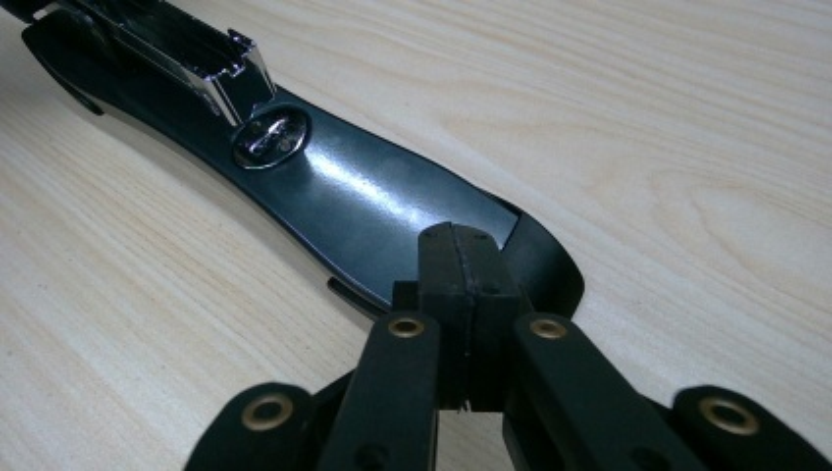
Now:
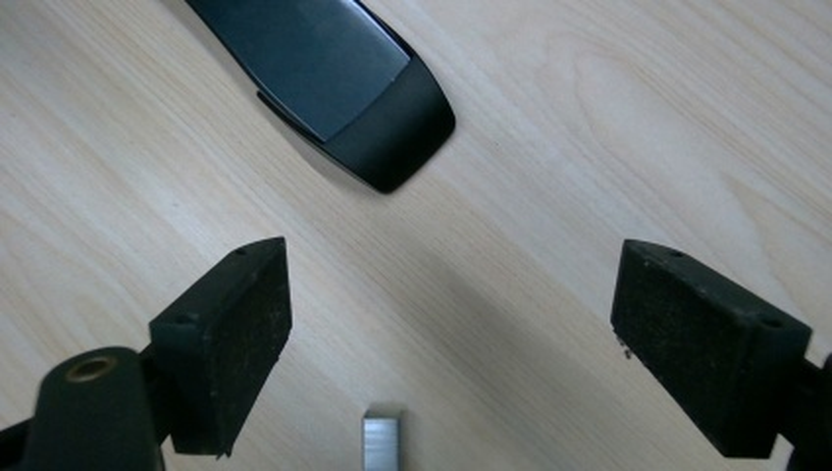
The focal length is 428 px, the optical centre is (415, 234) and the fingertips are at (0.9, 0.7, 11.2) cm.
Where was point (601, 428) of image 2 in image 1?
out of view
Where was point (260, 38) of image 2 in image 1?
[332, 219]
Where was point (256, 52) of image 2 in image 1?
[330, 234]
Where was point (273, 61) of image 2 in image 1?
[352, 242]
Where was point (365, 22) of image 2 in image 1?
[457, 186]
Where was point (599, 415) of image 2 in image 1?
out of view
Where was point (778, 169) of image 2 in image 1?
out of view
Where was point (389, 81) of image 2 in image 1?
[499, 247]
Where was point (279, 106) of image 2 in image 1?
[360, 292]
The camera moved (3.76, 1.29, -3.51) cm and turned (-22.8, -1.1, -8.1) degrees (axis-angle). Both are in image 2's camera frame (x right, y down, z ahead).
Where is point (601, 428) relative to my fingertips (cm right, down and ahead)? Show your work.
Match in image 1: out of view, so can't triangulate
Depth ≈ 14.7 cm
Right of the camera = (x - centre x) * depth / focal length = (601 - 415) * 14.7 / 428 = 6.4 cm
Down from the camera = (y - centre y) * depth / focal length = (428 - 234) * 14.7 / 428 = 6.7 cm
Offset = (right, down, depth) - fingertips = (6.4, 6.7, 14.7) - (0.9, 0.7, 11.2) = (5.5, 6.0, 3.5) cm
Between the fingers? no
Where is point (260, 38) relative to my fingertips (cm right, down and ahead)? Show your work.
Match in image 1: (332, 219)
Lens distortion: small
Corrected for the turn = (332, 219) rotated by (22.8, 1.1, 8.1) degrees = (348, 24)
Disparity in x = 348 - 260 = 88 px
Pixels from centre = 348 - 415 = -67 px
Depth = (focal length * move right - pixels from centre * move ahead) / disparity = (428 * 3.76 - (-67) * (-3.51)) / 88 = (1609.28 - 235.17) / 88 = 1374.11 / 88 = 15.6 cm
Right of the camera = (x - centre x) * depth / focal length = (260 - 415) * 15.6 / 428 = -5.6 cm
Down from the camera = (y - centre y) * depth / focal length = (38 - 234) * 15.6 / 428 = -7.1 cm
Offset = (right, down, depth) - fingertips = (-5.6, -7.1, 15.6) - (0.9, 0.7, 11.2) = (-6.5, -7.8, 4.4) cm
Between the fingers? no
